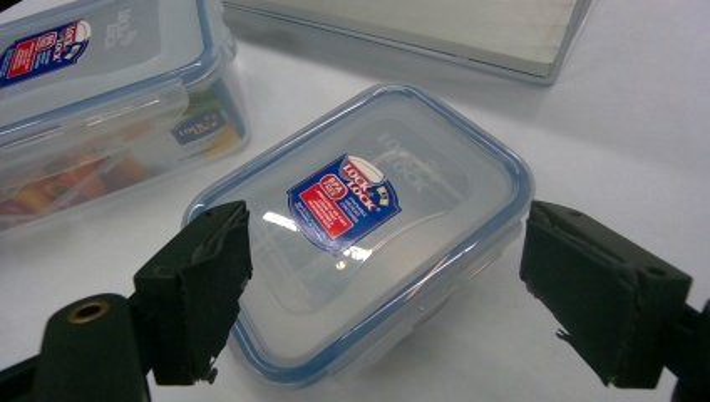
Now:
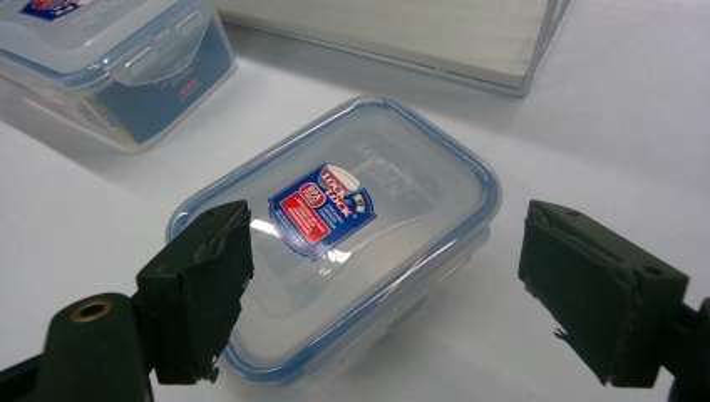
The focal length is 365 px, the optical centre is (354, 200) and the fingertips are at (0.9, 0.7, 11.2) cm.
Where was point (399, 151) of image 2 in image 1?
[424, 141]
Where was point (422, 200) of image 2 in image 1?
[449, 193]
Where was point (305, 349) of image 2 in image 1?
[328, 348]
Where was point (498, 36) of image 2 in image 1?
[524, 21]
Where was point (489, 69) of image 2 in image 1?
[515, 56]
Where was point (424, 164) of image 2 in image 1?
[451, 156]
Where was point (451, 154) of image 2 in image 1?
[479, 145]
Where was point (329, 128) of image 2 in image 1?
[348, 117]
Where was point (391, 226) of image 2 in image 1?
[416, 221]
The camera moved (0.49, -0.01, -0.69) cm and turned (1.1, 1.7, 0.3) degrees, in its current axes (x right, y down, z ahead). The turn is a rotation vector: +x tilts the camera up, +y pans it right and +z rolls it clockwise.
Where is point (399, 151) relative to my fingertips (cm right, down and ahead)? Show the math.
In image 1: (424, 141)
Lens distortion: small
With the camera's turn undone = (424, 141) rotated by (-1.1, -1.7, -0.3) degrees = (412, 148)
Parallax in x = 412 − 399 = 13 px
Pixels from centre = 412 − 354 = 58 px
Depth = (focal length × move right − pixels from centre × move ahead) ÷ parallax = (365 × 0.49 − 58 × (-0.69)) ÷ 13 = (178.85 − (-40.02)) ÷ 13 = 218.87 ÷ 13 = 16.8 cm
Right of the camera = (x − centre x) × depth ÷ focal length = (399 − 354) × 16.8 ÷ 365 = 2.1 cm
Down from the camera = (y − centre y) × depth ÷ focal length = (151 − 200) × 16.8 ÷ 365 = -2.3 cm
Offset = (right, down, depth) − fingertips = (2.1, -2.3, 16.8) − (0.9, 0.7, 11.2) = (1.2, -3.0, 5.6) cm
Would the fingertips close on that exact spot? no
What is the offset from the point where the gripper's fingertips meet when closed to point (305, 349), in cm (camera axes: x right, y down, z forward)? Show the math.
In image 1: (328, 348)
Lens distortion: small
With the camera's turn undone = (328, 348) rotated by (-1.1, -1.7, -0.3) degrees = (318, 357)
Parallax in x = 318 − 305 = 13 px
Pixels from centre = 318 − 354 = -36 px
Depth = (focal length × move right − pixels from centre × move ahead) ÷ parallax = (365 × 0.49 − (-36) × (-0.69)) ÷ 13 = (178.85 − 24.84) ÷ 13 = 154.01 ÷ 13 = 11.8 cm
Right of the camera = (x − centre x) × depth ÷ focal length = (305 − 354) × 11.8 ÷ 365 = -1.6 cm
Down from the camera = (y − centre y) × depth ÷ focal length = (349 − 200) × 11.8 ÷ 365 = 4.8 cm
Offset = (right, down, depth) − fingertips = (-1.6, 4.8, 11.8) − (0.9, 0.7, 11.2) = (-2.5, 4.1, 0.6) cm
Would the fingertips close on that exact spot? no
